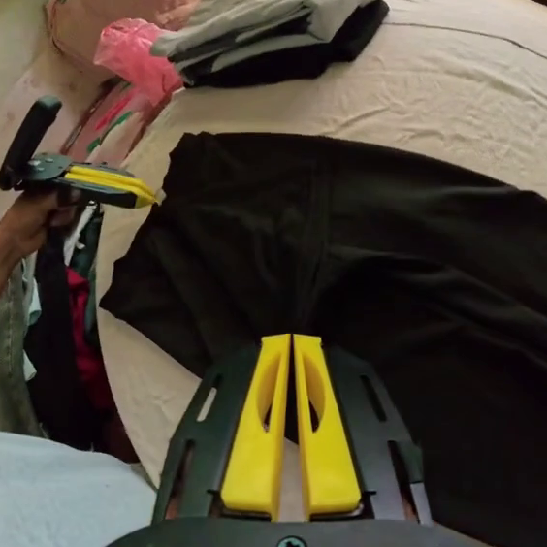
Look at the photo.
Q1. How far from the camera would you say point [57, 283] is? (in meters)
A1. 0.406

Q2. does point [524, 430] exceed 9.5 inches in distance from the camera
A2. no

